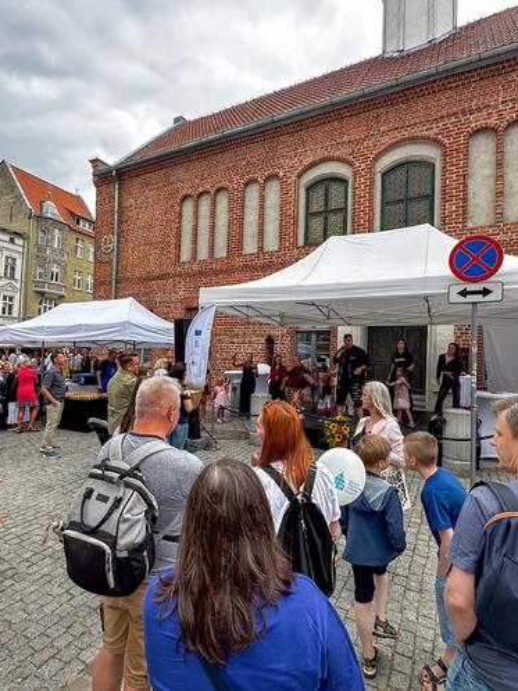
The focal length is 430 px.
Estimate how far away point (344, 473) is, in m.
2.379
